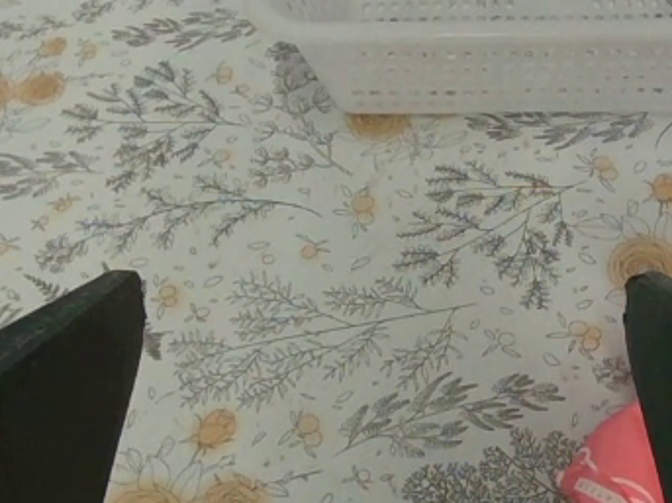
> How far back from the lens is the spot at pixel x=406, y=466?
39.8 cm
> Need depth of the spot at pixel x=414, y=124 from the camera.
50.7 cm
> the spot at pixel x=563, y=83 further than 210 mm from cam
Yes
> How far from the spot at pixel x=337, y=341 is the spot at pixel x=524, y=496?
11.7 cm
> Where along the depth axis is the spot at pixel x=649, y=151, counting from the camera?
47.6 cm
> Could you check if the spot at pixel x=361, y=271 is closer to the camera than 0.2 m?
No
